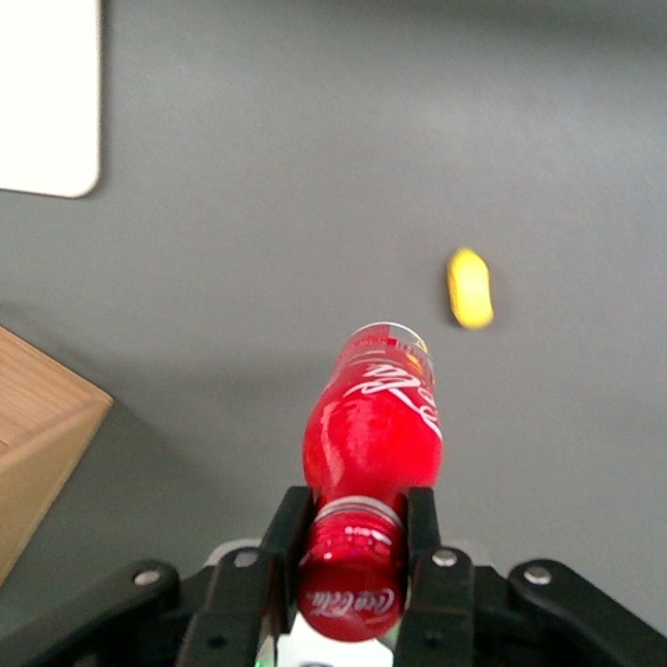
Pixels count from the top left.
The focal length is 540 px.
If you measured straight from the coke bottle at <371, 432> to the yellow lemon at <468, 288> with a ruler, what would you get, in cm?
45.4 cm
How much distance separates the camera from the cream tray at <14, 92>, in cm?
58.9 cm.
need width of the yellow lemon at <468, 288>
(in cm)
Looks like 5.0 cm.
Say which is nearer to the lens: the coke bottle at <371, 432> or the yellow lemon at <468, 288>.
Going with the coke bottle.
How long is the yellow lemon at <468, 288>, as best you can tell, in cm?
9.4 cm or so.
